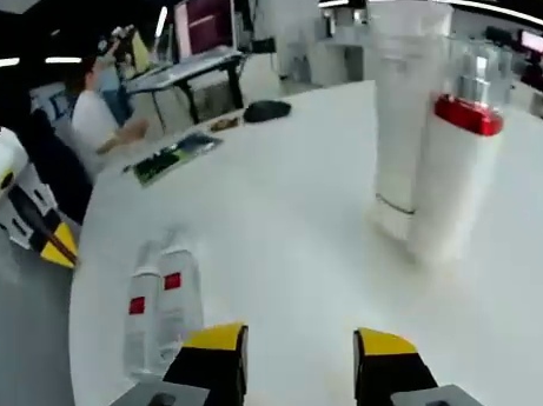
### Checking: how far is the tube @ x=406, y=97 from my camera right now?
131 millimeters

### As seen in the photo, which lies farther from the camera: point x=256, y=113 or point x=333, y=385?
point x=256, y=113

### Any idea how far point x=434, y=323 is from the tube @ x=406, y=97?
156 millimeters

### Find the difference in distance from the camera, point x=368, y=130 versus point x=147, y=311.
235 millimeters

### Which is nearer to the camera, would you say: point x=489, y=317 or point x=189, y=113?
point x=489, y=317

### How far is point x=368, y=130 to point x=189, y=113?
1589 millimeters

